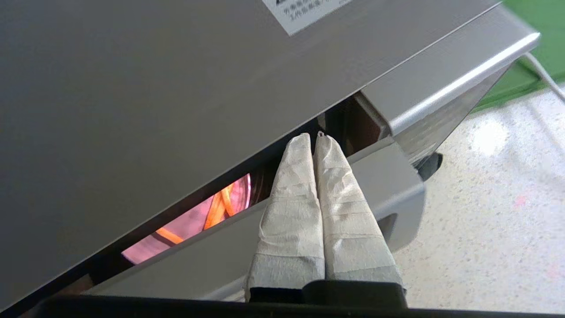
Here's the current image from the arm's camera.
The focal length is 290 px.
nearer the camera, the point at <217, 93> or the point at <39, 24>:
the point at <217, 93>
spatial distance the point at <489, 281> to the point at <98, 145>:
17.1 inches
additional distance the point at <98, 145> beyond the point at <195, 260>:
1.1 inches
